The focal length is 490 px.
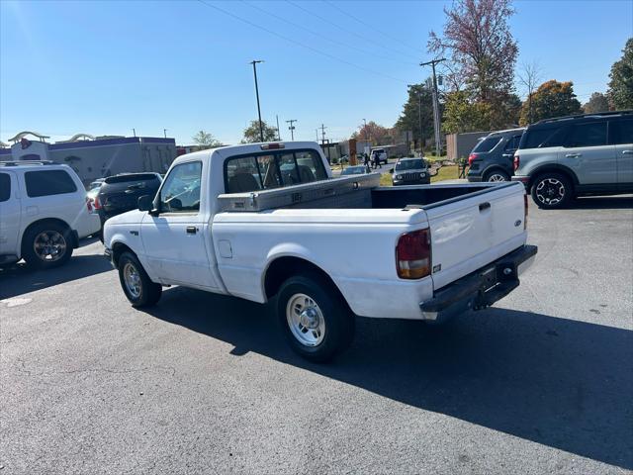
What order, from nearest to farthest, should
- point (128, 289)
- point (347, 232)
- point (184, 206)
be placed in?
point (347, 232), point (184, 206), point (128, 289)

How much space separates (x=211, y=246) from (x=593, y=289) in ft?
14.6

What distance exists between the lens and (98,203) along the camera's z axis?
1280 centimetres

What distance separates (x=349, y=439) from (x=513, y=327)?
2423 mm

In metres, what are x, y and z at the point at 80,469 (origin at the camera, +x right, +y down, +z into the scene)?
(-1.54, 1.51, 3.21)

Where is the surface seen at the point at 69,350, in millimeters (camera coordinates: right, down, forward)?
(-2694, 1236, 5359)

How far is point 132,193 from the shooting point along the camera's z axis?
1302 centimetres

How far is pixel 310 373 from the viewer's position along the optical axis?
4.28 m

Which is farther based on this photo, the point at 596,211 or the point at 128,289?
the point at 596,211

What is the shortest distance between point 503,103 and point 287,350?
125 feet

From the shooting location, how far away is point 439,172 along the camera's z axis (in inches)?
1177

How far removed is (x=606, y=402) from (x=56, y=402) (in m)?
4.31

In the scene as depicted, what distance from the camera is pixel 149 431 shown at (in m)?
3.58

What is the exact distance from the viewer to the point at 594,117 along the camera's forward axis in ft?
35.3

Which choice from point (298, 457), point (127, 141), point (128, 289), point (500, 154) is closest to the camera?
point (298, 457)

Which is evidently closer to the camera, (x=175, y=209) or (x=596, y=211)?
(x=175, y=209)

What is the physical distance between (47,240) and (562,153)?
11.3 meters

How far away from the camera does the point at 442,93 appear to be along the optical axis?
41.8 m

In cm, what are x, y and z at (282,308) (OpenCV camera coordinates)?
(-31, 65, 449)

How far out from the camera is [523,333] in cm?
470

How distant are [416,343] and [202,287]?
2.35 metres

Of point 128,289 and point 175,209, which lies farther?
point 128,289

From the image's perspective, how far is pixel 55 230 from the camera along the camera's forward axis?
10242 mm
